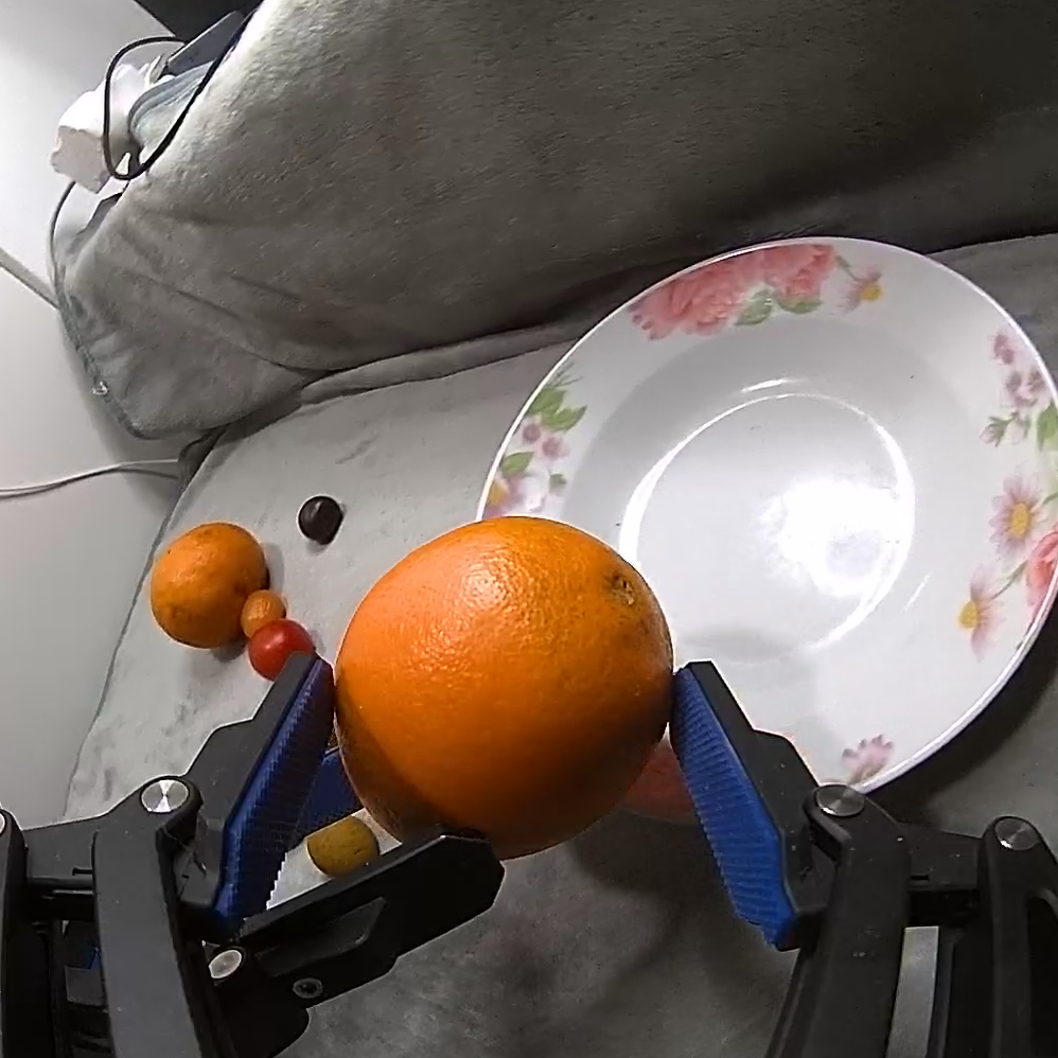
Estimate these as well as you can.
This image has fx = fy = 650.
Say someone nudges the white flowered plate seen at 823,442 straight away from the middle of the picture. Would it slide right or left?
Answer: right
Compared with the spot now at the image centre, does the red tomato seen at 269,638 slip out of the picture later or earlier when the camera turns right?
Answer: earlier
